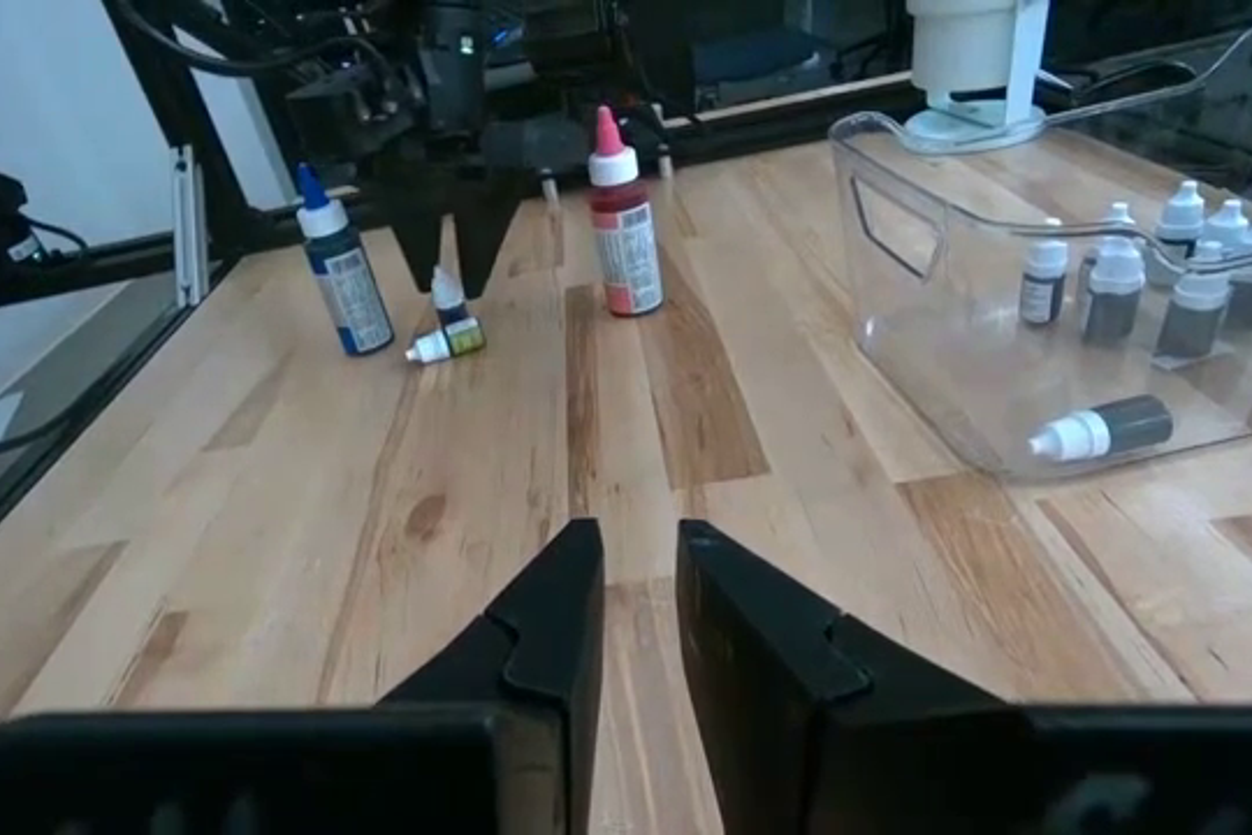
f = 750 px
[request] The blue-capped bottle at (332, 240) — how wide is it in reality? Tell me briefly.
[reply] 3.4 cm or so.
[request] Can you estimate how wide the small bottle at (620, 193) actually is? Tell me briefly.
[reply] Something like 3.4 cm.
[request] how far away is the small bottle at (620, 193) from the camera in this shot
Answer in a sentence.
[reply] The small bottle at (620, 193) sits about 42.7 cm away.
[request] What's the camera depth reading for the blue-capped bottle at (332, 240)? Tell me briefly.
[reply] Around 45.4 cm.
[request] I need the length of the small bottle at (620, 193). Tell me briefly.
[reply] 12.1 cm or so.
